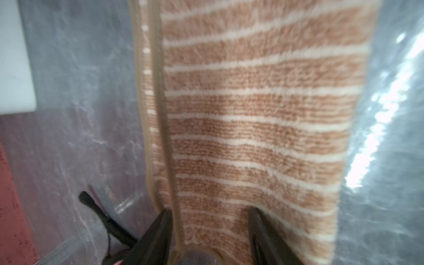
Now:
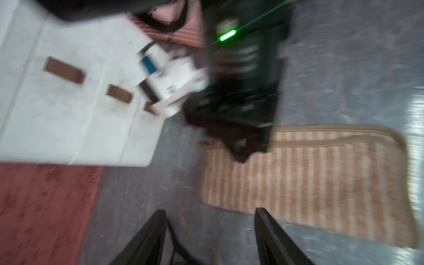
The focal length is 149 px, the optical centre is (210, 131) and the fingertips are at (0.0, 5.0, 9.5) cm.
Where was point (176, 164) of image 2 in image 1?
[71, 100]
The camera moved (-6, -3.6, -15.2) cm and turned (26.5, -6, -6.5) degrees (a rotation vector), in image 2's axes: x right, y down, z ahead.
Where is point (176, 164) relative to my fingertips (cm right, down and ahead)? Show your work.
Match in image 1: (71, 100)
Lens distortion: small
Without the rotation = (71, 100) rotated by (-26.5, 6, 6.5) degrees = (99, 156)
Disparity in x = 99 − 176 = -77 px
Pixels from centre = 99 − 210 = -111 px
Depth = (focal length × move right − pixels from centre × move ahead) ÷ disparity = (149 × (-6) − (-111) × (-15.2)) ÷ (-77) = (-894 − 1687.2) ÷ (-77) = -2581.2 ÷ (-77) = 33.5 cm
Right of the camera ≈ -7.8 cm
Down from the camera ≈ 6.9 cm
From the fingertips = (right, down, depth) − fingertips = (-7.8, 6.9, 33.5) − (0.0, 5.0, 9.5) = (-7.8, 1.9, 24.0) cm
If I closed now, would that point be between the fingertips? no
